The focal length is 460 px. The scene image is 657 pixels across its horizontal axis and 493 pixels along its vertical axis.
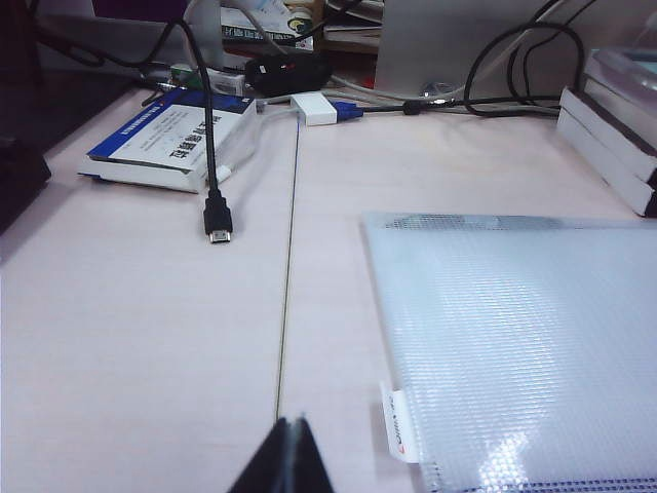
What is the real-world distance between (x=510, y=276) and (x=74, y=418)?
28.5 centimetres

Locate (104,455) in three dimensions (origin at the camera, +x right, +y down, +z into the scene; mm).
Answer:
(-105, 94, 212)

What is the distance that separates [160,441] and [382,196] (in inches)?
10.77

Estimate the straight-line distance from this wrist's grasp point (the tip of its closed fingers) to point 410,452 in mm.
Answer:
150

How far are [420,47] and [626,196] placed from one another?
0.991 ft

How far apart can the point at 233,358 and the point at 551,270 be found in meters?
0.242

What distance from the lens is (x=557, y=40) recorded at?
58.1 centimetres

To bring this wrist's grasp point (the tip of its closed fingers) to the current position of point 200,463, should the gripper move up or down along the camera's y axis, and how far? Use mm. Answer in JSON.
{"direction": "down", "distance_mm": 60}

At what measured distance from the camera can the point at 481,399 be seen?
0.253m

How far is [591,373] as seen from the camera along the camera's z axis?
0.274 m

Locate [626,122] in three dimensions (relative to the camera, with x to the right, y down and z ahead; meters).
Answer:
(0.299, -0.129, 0.483)

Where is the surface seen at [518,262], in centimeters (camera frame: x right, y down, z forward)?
(13.9, 1.1, 35.7)

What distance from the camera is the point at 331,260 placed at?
0.341 m

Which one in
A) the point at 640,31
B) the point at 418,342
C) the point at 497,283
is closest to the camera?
the point at 418,342

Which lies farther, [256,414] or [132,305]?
[132,305]

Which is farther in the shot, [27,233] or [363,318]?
[27,233]

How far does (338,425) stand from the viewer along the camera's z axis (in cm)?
23.3

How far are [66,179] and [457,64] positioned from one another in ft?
1.547

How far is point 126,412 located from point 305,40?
0.536 meters

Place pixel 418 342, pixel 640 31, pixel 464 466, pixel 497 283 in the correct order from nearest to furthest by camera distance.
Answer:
1. pixel 464 466
2. pixel 418 342
3. pixel 497 283
4. pixel 640 31

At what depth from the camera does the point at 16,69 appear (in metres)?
0.514

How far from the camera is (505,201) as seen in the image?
17.06 inches

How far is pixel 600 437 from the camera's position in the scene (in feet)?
0.789

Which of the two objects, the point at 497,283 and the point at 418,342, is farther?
the point at 497,283

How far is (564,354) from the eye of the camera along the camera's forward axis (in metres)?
0.285

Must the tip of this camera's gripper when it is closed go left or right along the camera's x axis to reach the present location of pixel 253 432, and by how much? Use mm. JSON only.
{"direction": "left", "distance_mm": 32}

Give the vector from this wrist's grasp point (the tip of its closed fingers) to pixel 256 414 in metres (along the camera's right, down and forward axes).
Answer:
(-0.031, 0.046, 0.140)
